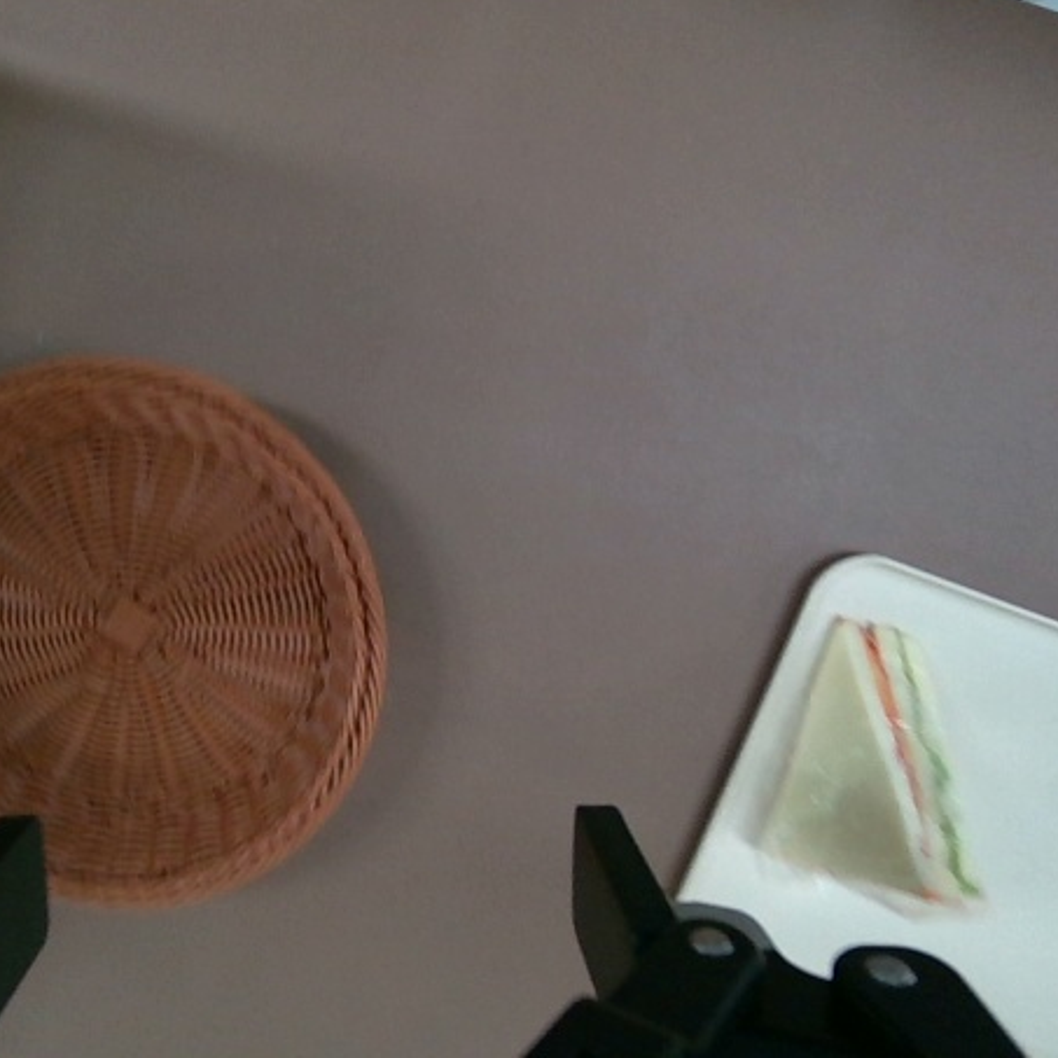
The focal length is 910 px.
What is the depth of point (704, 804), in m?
0.533
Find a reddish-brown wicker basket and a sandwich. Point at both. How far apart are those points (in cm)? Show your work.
Reddish-brown wicker basket: pixel (110, 629), depth ≈ 51.4 cm
Sandwich: pixel (874, 762), depth ≈ 52.4 cm
Difference in the image plane ≈ 44.7 cm
Depth difference = 52.4 − 51.4 = 1.0 cm
Total distance = √(difference in the image plane² + depth difference²) = √(44.7² + 1.0²) = 44.7 cm
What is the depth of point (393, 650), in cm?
52.5
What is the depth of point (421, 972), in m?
0.548
